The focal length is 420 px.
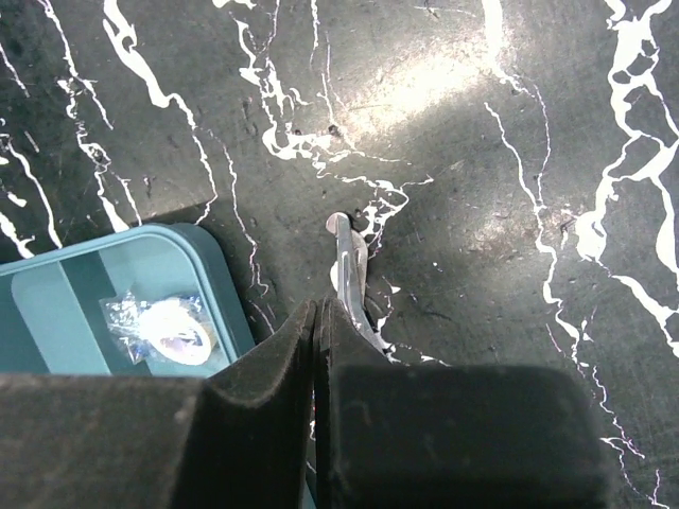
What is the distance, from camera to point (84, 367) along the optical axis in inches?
9.96

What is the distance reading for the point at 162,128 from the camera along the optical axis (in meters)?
0.197

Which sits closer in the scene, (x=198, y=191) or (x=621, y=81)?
(x=621, y=81)

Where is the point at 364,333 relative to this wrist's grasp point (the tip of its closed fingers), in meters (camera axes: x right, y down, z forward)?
(0.020, 0.020, 0.055)

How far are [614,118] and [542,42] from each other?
40 millimetres

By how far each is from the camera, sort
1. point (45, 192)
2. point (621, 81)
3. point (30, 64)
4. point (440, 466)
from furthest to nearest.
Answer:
point (45, 192) → point (30, 64) → point (621, 81) → point (440, 466)

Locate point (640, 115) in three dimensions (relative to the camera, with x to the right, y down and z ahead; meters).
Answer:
(0.112, -0.054, 0.155)

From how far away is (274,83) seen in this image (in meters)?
0.180

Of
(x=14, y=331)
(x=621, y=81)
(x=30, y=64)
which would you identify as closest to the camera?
(x=621, y=81)

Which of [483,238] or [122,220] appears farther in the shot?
[122,220]

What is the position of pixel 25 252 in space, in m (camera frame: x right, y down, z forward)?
(-0.181, -0.003, 0.238)

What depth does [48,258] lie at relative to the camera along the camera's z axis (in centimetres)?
19.8

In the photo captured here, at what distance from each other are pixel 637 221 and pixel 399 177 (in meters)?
0.097

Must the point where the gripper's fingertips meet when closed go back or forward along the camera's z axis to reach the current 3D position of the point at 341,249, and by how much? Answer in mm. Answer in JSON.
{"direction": "forward", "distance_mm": 43}

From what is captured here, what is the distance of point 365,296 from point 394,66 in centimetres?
10.2

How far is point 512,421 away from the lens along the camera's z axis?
32mm

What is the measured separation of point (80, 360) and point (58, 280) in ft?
0.169

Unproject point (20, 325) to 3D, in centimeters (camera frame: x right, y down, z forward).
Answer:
(-19.4, 4.0, 25.1)

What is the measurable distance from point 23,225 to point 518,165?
0.259 m

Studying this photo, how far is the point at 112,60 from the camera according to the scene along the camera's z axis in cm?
19.2

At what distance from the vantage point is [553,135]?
0.163m

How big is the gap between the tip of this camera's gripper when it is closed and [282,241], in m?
0.061

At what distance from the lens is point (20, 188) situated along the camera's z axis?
22.5 centimetres

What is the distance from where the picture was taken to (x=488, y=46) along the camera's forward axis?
159 millimetres

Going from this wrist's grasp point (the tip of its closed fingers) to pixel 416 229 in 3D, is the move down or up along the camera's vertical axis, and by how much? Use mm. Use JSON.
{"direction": "up", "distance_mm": 30}

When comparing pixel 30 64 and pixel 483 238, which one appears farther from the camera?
pixel 30 64

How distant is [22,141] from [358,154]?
17.8 cm
